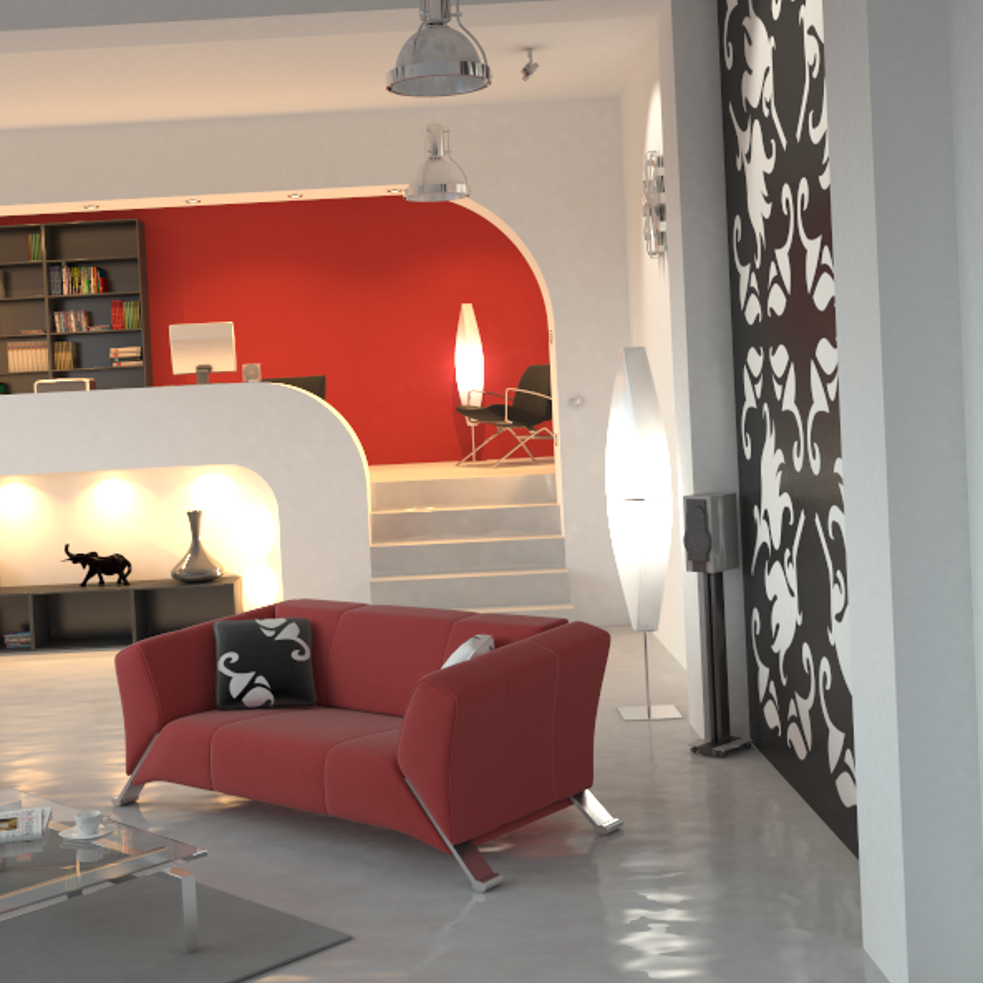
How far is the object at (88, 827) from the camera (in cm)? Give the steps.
Edge pixels: (60, 832), (114, 829)
Physical size ≈ 16.7 cm
Size in pixels = √((114 - 60)² + (832 - 829)²) = 54 px
Focal length ≈ 1470 px
Distance from the camera = focal length × physical size / size in pixels = 1470 × 16.7 / 54 = 454.6 cm
